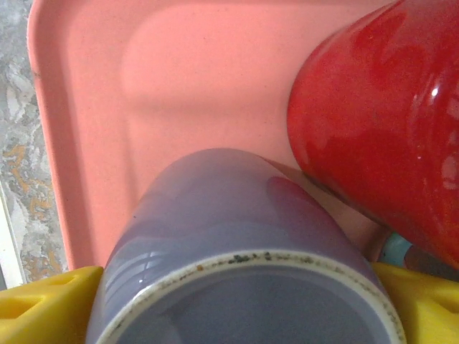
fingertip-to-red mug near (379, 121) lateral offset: 3.5 centimeters to the right.
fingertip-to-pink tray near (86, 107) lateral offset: 6.4 centimeters to the left.
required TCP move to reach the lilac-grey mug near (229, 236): 0.1 centimeters to the left, then 3.3 centimeters up, then 2.0 centimeters back.
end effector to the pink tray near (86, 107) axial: 5.4 centimeters.
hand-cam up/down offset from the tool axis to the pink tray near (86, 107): 4.6 centimeters up.
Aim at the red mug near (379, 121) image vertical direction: Up.
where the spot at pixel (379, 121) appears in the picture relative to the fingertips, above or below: Above.
